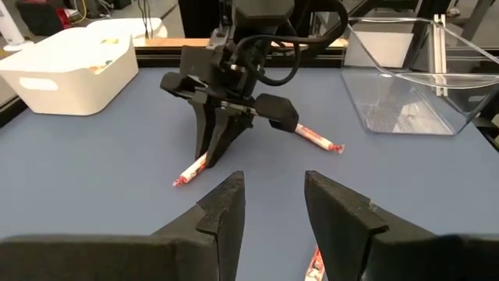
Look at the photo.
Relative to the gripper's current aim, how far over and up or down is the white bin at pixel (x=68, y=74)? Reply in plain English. Centering the claw on the white bin at pixel (x=68, y=74) means moving it 0.275 m left and 0.025 m up.
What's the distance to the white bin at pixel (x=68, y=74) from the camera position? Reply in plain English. The white bin at pixel (x=68, y=74) has a depth from the camera of 0.359 m.
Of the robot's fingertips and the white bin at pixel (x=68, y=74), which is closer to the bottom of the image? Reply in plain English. The robot's fingertips are nearer the bottom of the image than the white bin at pixel (x=68, y=74).
